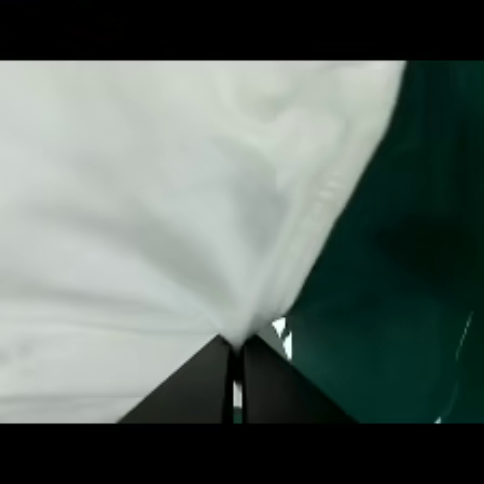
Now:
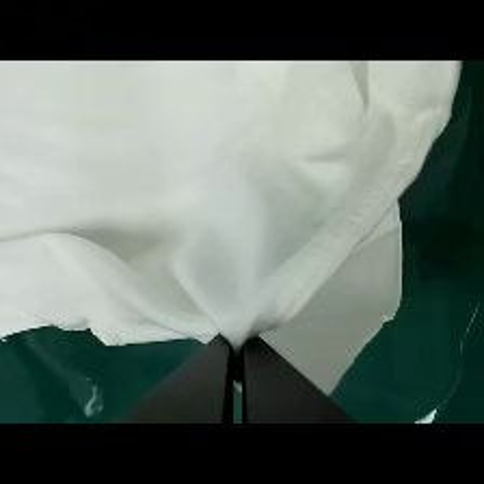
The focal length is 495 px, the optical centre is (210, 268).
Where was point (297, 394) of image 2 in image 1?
on the gripper
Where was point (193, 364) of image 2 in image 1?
on the gripper
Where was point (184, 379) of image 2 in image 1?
on the gripper
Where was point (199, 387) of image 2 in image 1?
on the gripper
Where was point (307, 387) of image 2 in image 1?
on the gripper
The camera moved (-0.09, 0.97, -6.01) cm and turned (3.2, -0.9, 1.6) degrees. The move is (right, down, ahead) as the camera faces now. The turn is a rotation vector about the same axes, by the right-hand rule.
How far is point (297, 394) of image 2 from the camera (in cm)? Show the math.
Match in image 1: it moves with the camera, so can't triangulate
Estimated depth ≈ 11.8 cm
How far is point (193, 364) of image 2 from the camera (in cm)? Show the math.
Match in image 1: it moves with the camera, so can't triangulate
Estimated depth ≈ 13.7 cm
